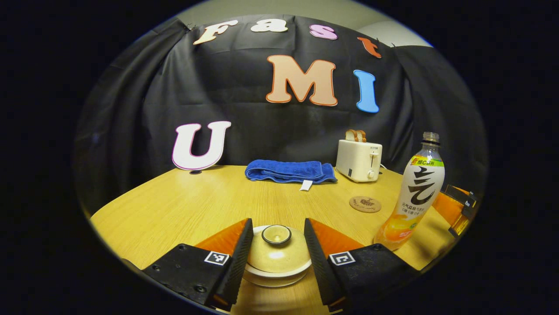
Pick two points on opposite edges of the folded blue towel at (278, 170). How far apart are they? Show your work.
Actual size ≈ 33.8 cm
Edge pixels: (245, 170), (333, 172)
Size in the image = √((333 - 245)² + (172 - 170)²) = 88 px
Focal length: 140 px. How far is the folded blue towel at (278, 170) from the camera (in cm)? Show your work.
Depth = focal length × actual size / size in the image = 140 × 33.8 / 88 = 53.8 cm
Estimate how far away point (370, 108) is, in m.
0.589
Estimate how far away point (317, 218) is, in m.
0.245
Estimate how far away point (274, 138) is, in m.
0.652
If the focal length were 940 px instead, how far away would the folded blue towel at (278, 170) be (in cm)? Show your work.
Depth = focal length × actual size / size in the image = 940 × 33.8 / 88 = 361.0 cm
